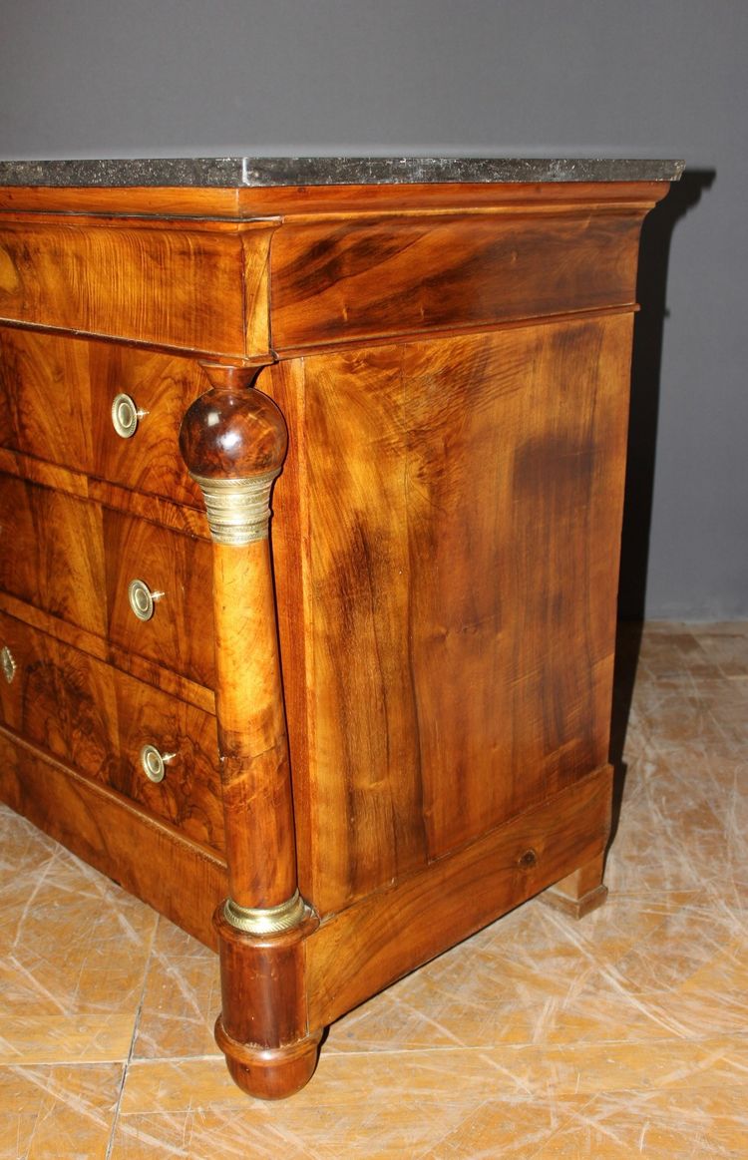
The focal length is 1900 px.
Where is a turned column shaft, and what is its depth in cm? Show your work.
Location: (244, 642)
Edges: (230, 369), (263, 931)
Size in pixels = sqrt((263 - 230)^2 + (931 - 369)^2) = 563 px
True size ≈ 55.9 cm
Distance = focal length * true size / size in pixels = 1900 * 55.9 / 563 = 188.7 cm
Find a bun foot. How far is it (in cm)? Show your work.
Location: (269, 1065)
Edges: (226, 1060), (313, 1068)
Size in pixels = sqrt((313 - 226)^2 + (1068 - 1060)^2) = 87 px
True size ≈ 9.3 cm
Distance = focal length * true size / size in pixels = 1900 * 9.3 / 87 = 203.1 cm
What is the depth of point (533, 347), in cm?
205.0
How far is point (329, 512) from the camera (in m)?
1.888
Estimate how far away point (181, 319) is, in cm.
185.0
